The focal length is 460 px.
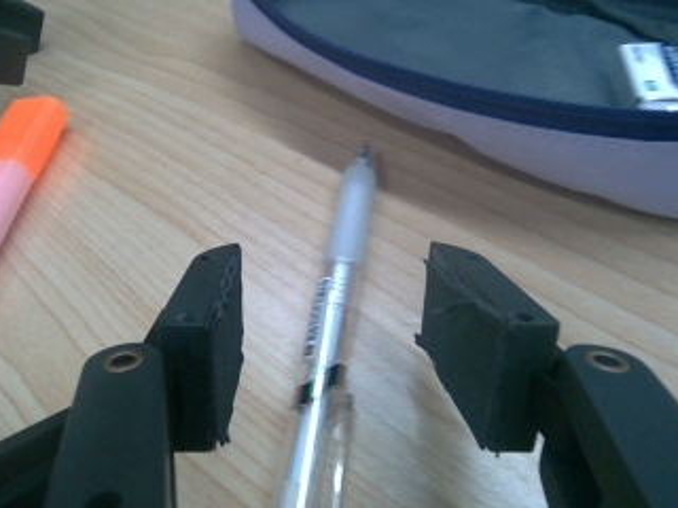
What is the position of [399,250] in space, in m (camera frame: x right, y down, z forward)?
(0.018, -0.001, 0.144)

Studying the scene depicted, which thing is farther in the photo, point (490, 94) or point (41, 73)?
point (41, 73)

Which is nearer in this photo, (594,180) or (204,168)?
(594,180)

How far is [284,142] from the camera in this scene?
0.178 m

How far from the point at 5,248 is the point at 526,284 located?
17.5 centimetres

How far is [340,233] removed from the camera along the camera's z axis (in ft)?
0.454

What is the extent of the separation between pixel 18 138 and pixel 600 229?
20.8 centimetres

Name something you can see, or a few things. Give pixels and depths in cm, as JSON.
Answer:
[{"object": "pen", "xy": [331, 307], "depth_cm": 12.5}]

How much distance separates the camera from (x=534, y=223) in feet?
0.482

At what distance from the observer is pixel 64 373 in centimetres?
12.6

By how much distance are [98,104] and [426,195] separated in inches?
6.22

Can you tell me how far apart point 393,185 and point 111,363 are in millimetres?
116

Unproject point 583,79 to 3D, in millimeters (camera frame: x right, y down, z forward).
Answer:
(88, -63, 174)

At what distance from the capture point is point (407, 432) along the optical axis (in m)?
0.113

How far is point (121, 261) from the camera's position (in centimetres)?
14.9

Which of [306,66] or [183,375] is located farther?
[306,66]

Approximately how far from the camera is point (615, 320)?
12.7cm

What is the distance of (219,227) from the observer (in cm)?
15.5
